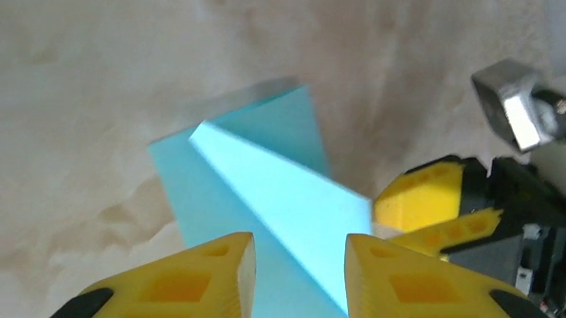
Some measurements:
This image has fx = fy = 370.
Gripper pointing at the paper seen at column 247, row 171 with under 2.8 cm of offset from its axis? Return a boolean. false
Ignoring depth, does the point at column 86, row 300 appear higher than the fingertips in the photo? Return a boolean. false
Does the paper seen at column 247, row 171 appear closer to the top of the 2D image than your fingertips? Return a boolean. true
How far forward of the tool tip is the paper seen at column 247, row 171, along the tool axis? 4 in
